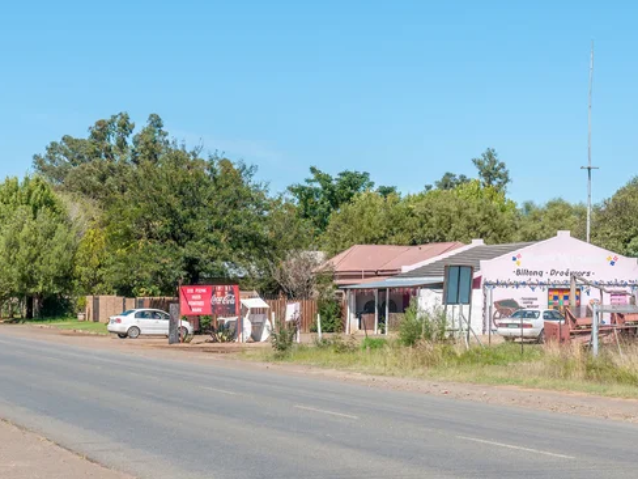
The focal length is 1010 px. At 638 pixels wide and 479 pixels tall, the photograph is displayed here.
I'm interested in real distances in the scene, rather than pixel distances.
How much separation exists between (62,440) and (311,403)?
6.26 meters

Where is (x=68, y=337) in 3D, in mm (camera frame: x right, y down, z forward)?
(-12822, 4988, 51440)

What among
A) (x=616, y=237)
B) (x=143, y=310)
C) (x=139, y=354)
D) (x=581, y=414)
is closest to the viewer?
(x=581, y=414)

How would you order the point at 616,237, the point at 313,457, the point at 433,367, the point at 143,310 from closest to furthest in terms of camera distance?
the point at 313,457
the point at 433,367
the point at 143,310
the point at 616,237

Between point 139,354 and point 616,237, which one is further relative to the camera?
point 616,237

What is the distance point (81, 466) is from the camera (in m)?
11.3

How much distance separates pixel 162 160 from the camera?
54.2m

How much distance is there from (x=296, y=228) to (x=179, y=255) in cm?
873

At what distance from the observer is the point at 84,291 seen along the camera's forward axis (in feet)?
248

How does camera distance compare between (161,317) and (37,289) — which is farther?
(37,289)

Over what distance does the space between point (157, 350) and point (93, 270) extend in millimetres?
35164

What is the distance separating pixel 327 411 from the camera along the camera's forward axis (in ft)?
57.2

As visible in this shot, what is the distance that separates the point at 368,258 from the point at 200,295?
68.5ft

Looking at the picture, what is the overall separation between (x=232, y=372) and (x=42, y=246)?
48.7 meters

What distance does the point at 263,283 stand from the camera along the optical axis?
2212 inches

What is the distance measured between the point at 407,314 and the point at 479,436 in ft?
55.2

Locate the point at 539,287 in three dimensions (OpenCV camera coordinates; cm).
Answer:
(1128, 244, 5156)

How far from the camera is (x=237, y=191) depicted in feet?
174

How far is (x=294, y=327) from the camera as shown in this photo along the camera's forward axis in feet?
123

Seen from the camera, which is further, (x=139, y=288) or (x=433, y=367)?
(x=139, y=288)

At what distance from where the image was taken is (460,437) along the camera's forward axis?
45.9 ft

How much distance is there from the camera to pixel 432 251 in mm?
61538

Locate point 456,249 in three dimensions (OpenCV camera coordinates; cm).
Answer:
(826, 59, 6026)
